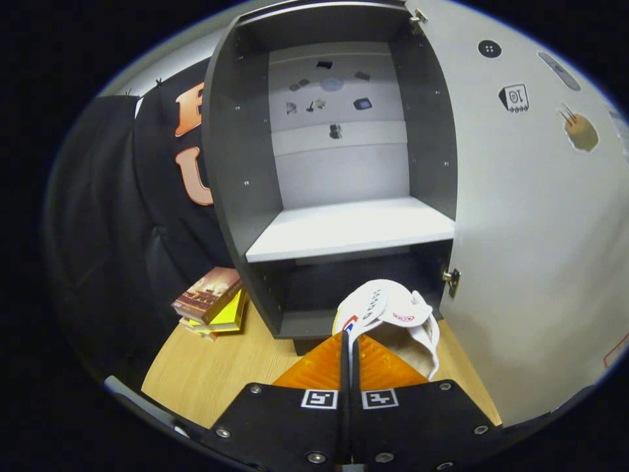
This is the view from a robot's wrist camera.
The camera's distance to point (269, 279) comes out to 396 millimetres.
Of point (253, 297) and point (431, 260), the lower depth value goes to point (253, 297).
The camera sees point (398, 195) at a depth of 527 millimetres.
Checking point (213, 286) against point (423, 283), the farther from the camera turns out to be point (213, 286).
The vector from point (423, 283) to point (398, 251) has a length of 155 millimetres.
In the real scene, point (269, 279) and point (253, 297) are separated by 75 millimetres, point to point.
From where the picture was taken, point (398, 251) is about 559 millimetres away.
The direct distance between point (213, 286) and point (431, 260) works out to 601 millimetres.
